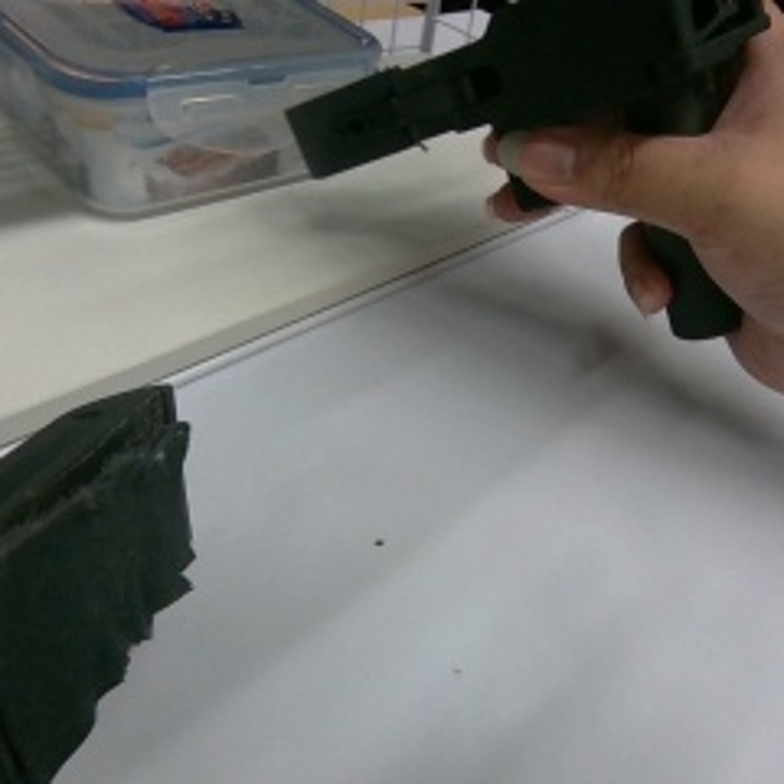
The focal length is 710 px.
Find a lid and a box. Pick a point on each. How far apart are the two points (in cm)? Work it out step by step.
Lid: at (106, 47), depth: about 21.4 cm
Box: at (145, 86), depth: about 20.7 cm
Gap across the image: about 2.2 cm
Depth gap = 21.4 - 20.7 = 0.7 cm
Straight-line distance = sqrt(gap across the image^2 + depth gap^2) = sqrt(2.2^2 + 0.7^2) = 2.3 cm
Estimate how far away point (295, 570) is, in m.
0.174
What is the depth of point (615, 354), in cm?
27.3
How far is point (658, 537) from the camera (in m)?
0.209
